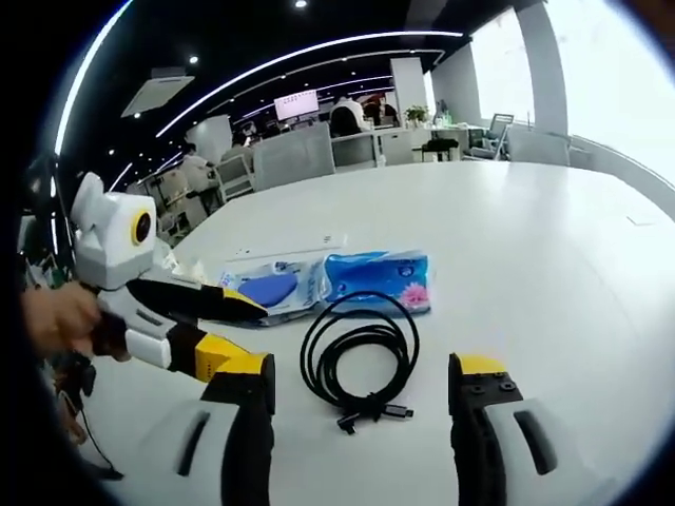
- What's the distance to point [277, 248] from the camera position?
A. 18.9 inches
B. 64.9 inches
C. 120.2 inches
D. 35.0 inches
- A
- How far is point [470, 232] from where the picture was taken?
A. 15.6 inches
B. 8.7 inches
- A
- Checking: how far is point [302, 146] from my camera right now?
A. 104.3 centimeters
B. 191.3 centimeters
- A
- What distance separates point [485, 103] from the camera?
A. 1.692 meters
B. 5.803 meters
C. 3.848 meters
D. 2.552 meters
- D
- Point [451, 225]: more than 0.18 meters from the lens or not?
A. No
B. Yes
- B
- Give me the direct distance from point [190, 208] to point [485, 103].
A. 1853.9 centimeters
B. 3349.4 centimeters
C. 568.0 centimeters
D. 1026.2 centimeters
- C
